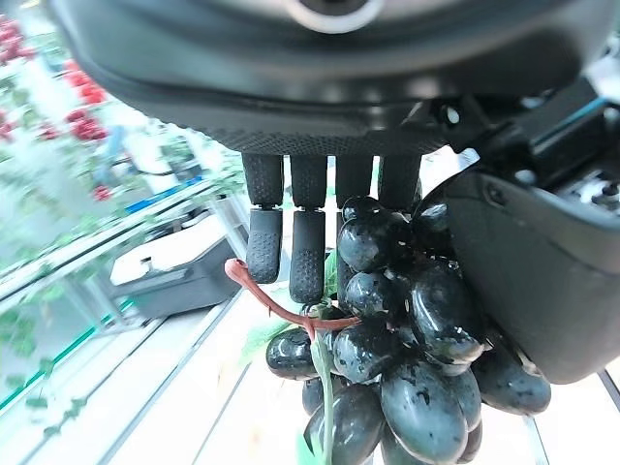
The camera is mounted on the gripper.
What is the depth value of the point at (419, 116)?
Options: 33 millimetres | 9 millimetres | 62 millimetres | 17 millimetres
62 millimetres
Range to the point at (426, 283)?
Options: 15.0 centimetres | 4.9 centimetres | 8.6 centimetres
8.6 centimetres
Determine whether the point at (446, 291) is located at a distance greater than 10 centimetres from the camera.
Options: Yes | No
No
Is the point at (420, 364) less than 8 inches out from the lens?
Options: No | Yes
Yes
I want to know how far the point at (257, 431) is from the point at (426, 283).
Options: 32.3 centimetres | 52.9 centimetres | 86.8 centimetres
32.3 centimetres
